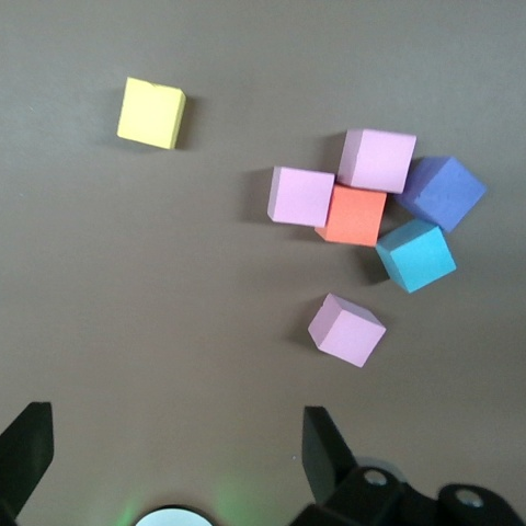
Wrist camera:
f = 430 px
Question: How do I reposition the tool tip sideways and up or down so it's aimed at the purple block at pixel (300, 194)? Measure in mm. No need to be exact.
Answer: Shift 116 mm to the right and 116 mm up.

Question: How do I reposition the tool tip sideways and up or down so it's aimed at the yellow block at pixel (153, 106)? Measure in mm. No need to be exact.
Answer: Shift 46 mm to the left and 209 mm up.

Question: How do I reposition the tool tip sideways and up or down so it's aimed at the light blue block at pixel (414, 252)? Measure in mm. No need to be exact.
Answer: Shift 254 mm to the right and 51 mm up.

Question: Relative to the TCP, is the pink block at pixel (346, 331) off to the right?
Answer: Yep

Question: Along the approach vector, what's the offset from the TCP to the purple block at pixel (300, 194)? Measure in mm. No need to be exact.
Answer: About 321 mm along the axis.

